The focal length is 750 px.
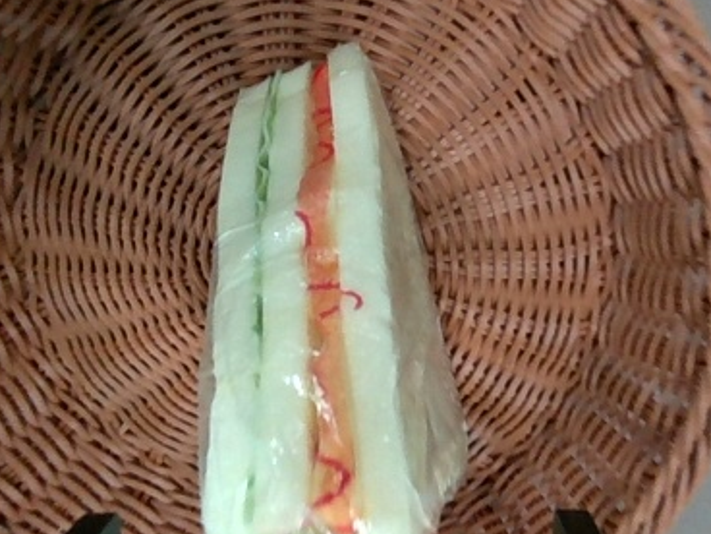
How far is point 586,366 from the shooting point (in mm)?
249

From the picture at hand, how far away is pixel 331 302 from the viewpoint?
0.627 ft

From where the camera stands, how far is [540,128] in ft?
0.755

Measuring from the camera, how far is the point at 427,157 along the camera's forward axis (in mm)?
237

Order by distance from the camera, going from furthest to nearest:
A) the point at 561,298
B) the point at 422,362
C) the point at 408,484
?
the point at 561,298, the point at 422,362, the point at 408,484

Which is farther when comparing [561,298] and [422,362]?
[561,298]

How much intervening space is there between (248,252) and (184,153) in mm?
68

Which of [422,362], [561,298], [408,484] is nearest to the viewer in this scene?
[408,484]

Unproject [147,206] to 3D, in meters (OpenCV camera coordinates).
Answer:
(-0.069, -0.021, 0.261)

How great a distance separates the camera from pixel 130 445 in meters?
0.270

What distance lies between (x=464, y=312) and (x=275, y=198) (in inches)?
3.21

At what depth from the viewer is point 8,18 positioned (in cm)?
23.1

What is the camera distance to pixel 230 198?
0.213m

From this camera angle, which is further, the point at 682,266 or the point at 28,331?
the point at 28,331

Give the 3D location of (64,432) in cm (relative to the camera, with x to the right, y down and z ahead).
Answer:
(-9.6, 5.5, 26.7)

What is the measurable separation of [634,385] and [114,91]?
191mm

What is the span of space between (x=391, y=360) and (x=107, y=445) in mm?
128

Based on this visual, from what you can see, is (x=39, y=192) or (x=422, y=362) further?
(x=39, y=192)

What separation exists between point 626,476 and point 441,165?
0.115 metres

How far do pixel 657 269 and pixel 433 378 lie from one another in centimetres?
7.8

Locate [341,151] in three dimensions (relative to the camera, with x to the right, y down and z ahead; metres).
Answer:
(-0.004, -0.032, 0.205)

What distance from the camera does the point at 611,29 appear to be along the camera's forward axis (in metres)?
0.204

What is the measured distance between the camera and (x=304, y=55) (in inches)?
9.29
